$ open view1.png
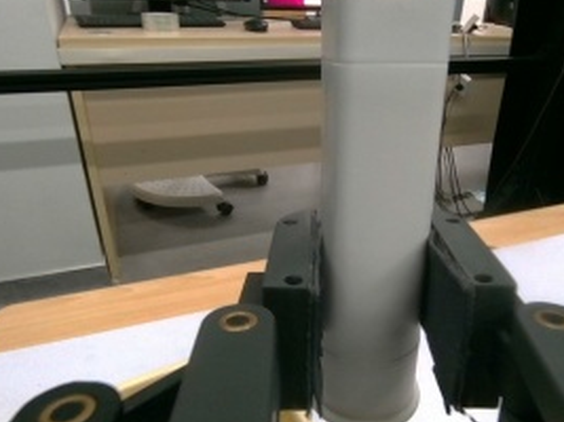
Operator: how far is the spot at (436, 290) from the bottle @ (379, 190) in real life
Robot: About 2.2 cm apart.
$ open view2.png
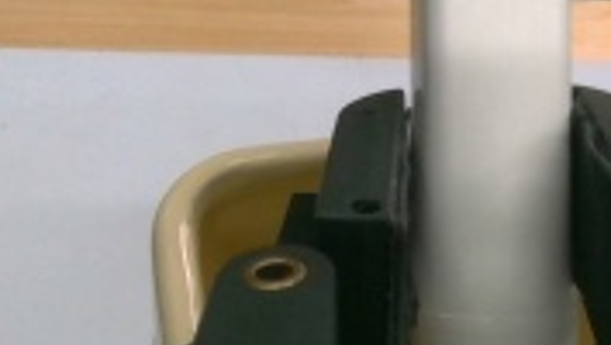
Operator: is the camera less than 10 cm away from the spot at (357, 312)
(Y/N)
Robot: Y
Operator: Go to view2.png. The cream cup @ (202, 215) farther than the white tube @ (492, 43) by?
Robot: 4.2 cm behind.
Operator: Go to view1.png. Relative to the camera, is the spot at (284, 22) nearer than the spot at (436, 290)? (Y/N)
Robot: N
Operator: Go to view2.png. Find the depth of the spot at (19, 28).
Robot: Approximately 36.5 cm.
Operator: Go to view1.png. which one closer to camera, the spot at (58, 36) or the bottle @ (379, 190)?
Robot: The bottle @ (379, 190) is in front.
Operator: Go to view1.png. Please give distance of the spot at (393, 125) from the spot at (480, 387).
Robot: About 4.8 cm.
